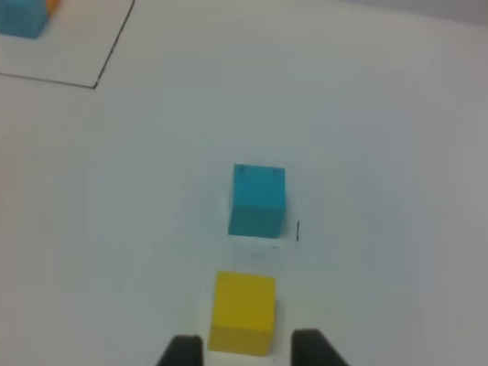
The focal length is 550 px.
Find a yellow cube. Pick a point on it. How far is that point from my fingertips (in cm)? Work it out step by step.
Where the fingertips would meet: pixel (241, 364), depth ≈ 12.0 cm
Yellow cube: pixel (243, 310), depth ≈ 35.6 cm
Forward = object depth - fingertip depth = 35.6 - 12.0 = 23.6 cm
Right of the fingertips ≈ 1.1 cm
Down from the fingertips ≈ 2.6 cm
Total distance = √(forward² + right² + down²) = √(23.6² + 1.1² + 2.6²) = 23.8 cm
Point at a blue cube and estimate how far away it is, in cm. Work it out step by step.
Location: (257, 199)
Edge pixels: (255, 236), (262, 167)
Size in pixels = √((262 - 255)² + (236 - 167)²) = 69 px
Real size ≈ 5.4 cm
Depth = focal length × real size / size in pixels = 550 × 5.4 / 69 = 43.0 cm
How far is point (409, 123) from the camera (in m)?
0.530
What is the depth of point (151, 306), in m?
0.389
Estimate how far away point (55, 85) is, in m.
0.534
